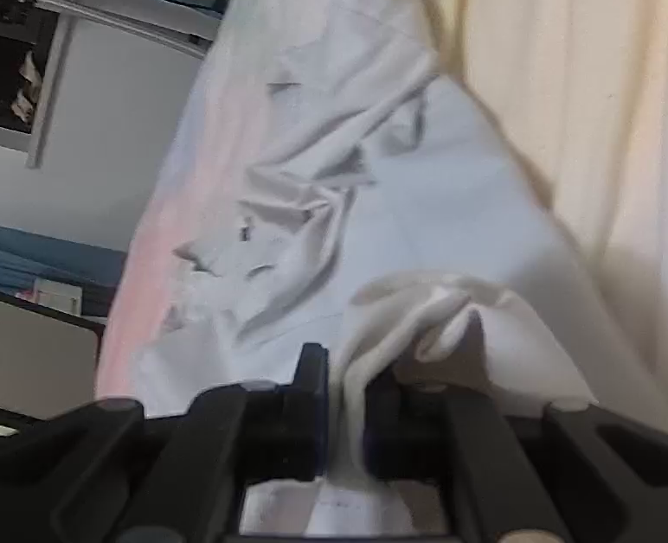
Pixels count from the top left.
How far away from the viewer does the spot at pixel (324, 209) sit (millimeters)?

313 mm

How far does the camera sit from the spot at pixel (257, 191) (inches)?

13.4 in

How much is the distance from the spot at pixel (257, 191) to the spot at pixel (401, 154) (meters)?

0.109 m

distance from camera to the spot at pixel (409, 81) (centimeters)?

26.1 cm

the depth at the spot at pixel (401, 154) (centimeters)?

25.5 cm

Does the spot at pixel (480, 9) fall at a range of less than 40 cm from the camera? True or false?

true

